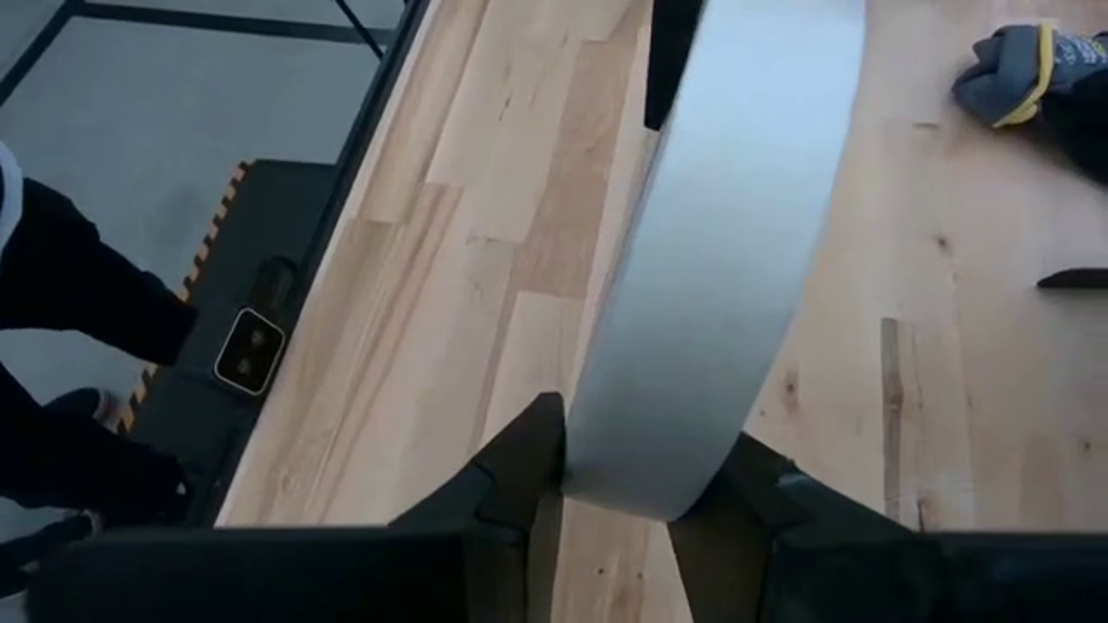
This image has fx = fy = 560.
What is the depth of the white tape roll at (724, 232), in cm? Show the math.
Real size: about 1.9 cm
Opposite edges: (638, 221), (802, 276)
Apparent size = sqrt((802 - 638)^2 + (276 - 221)^2) = 173 px
Depth = focal length * real size / apparent size = 560 * 1.9 / 173 = 6.2 cm
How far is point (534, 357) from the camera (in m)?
0.346
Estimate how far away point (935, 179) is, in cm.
37.1
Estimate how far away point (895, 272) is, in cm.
34.7
